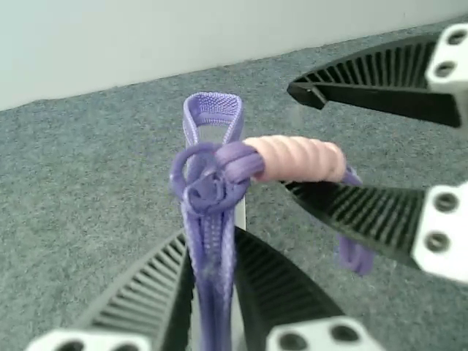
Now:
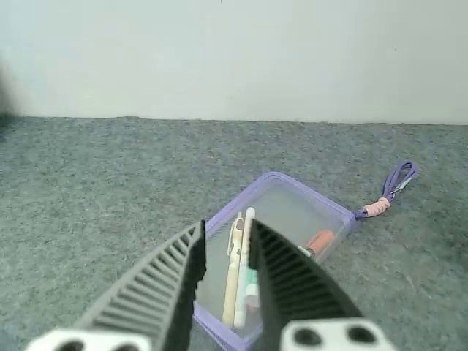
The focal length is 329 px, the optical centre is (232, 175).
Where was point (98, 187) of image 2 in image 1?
[20, 186]
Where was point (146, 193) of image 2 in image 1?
[75, 179]
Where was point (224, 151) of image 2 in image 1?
[150, 115]
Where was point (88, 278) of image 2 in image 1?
[33, 283]
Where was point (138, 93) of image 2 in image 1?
[37, 73]
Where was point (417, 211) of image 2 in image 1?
[351, 129]
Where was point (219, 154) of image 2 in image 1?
[145, 119]
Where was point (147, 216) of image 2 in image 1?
[81, 203]
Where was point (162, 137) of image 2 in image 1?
[79, 115]
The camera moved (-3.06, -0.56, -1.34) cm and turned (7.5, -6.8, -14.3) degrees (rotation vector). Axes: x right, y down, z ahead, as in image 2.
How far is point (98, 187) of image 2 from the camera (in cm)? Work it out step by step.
Same point in image 1: (20, 186)
Lens distortion: small
With the camera's turn undone = (20, 186) rotated by (-7.5, 6.8, 14.3) degrees = (69, 182)
Shift in x = 69 - 98 = -29 px
Pixels from centre = 69 - 232 = -163 px
Depth = (focal length * move right - pixels from centre * move ahead) / shift = (329 * (-3.06) - (-163) * (-1.34)) / (-29) = (-1006.74 - 218.42) / (-29) = -1225.16 / (-29) = 42.2 cm
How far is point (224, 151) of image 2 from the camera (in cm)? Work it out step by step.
Same point in image 1: (150, 115)
Lens distortion: small
With the camera's turn undone = (150, 115) rotated by (-7.5, 6.8, 14.3) degrees = (203, 146)
Shift in x = 203 - 224 = -21 px
Pixels from centre = 203 - 232 = -29 px
Depth = (focal length * move right - pixels from centre * move ahead) / shift = (329 * (-3.06) - (-29) * (-1.34)) / (-21) = (-1006.74 - 38.86) / (-21) = -1045.6 / (-21) = 49.8 cm
